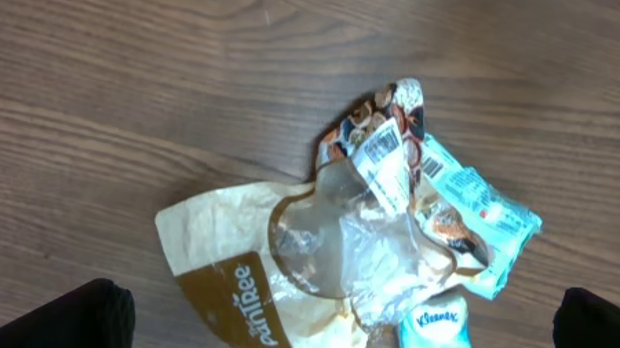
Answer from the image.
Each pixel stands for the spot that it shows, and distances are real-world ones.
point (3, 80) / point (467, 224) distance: 34.0cm
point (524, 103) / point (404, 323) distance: 19.8cm
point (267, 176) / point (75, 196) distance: 13.3cm
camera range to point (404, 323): 31.6cm
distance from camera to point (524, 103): 35.0cm
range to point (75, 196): 32.2cm
